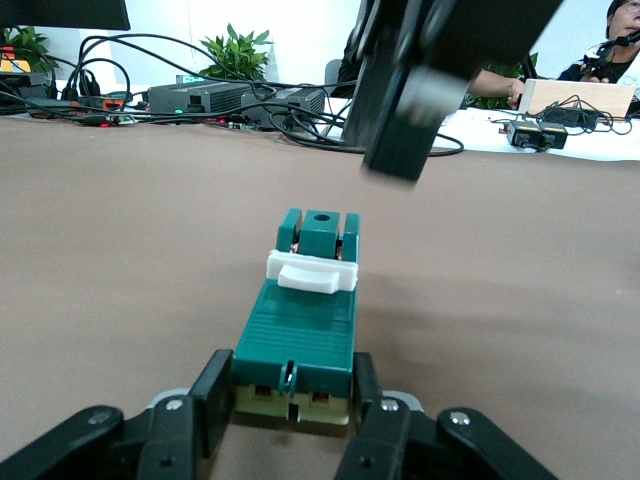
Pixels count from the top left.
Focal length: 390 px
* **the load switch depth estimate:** 15.6 cm
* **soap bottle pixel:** Not in view
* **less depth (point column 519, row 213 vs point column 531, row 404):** Point column 531, row 404
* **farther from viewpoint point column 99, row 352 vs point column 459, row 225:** Point column 459, row 225
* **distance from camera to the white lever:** 16.5 cm
